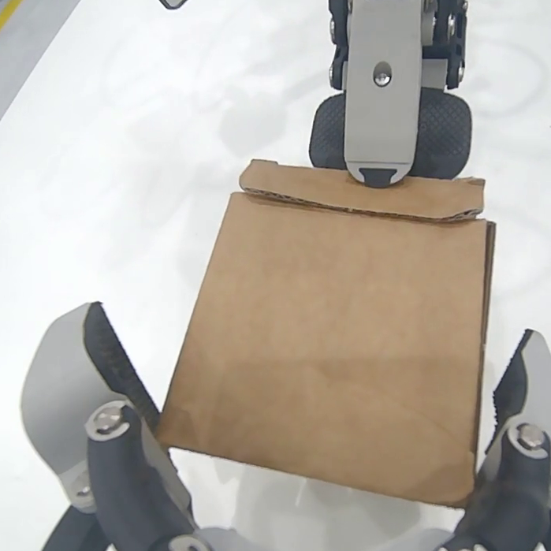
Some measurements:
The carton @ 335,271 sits 11 centimeters from the camera.
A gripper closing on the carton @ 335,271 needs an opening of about 8 centimeters.
